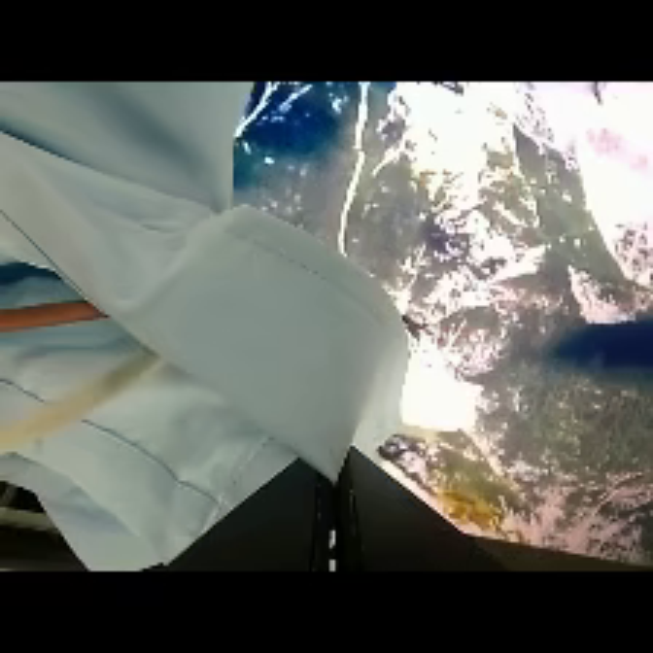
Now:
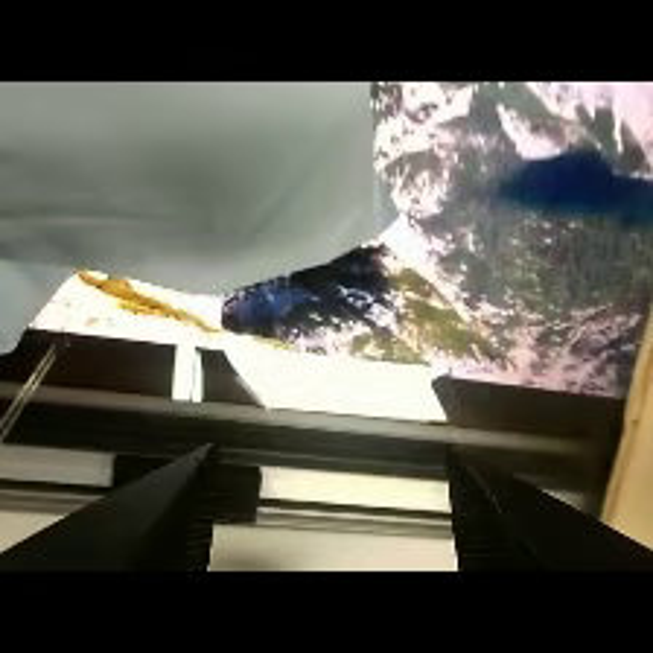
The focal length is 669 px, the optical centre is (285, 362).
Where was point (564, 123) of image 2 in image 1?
[636, 290]
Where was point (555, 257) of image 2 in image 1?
[601, 423]
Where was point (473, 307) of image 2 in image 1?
[507, 464]
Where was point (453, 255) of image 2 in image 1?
[496, 413]
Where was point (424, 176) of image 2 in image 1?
[479, 333]
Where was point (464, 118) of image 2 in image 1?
[532, 276]
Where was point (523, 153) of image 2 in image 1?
[587, 316]
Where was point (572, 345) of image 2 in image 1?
[602, 506]
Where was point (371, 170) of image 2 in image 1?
[425, 324]
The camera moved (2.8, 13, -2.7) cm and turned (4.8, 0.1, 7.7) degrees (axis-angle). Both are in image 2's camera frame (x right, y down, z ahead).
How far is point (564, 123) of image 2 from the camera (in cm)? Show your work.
In image 1: (636, 290)
Lens distortion: small
With the camera's turn undone = (636, 290) rotated by (-4.8, -0.1, -7.7) degrees = (623, 300)
Disparity in y = 300 − 123 = 177 px
Pixels from centre = 300 − 362 = -62 px
Depth = (focal length × move down − pixels from centre × move ahead) / disparity = (669 × 13 − (-62) × (-2.7)) / 177 = (8697 − 167.4) / 177 = 8529.6 / 177 = 48.2 cm
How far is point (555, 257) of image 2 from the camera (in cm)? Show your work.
In image 1: (601, 423)
Lens distortion: small
With the camera's turn undone = (601, 423) rotated by (-4.8, -0.1, -7.7) degrees = (611, 436)
Disparity in y = 436 − 257 = 179 px
Pixels from centre = 436 − 362 = 74 px
Depth = (focal length × move down − pixels from centre × move ahead) / disparity = (669 × 13 − 74 × (-2.7)) / 179 = (8697 − (-199.8)) / 179 = 8896.8 / 179 = 49.7 cm
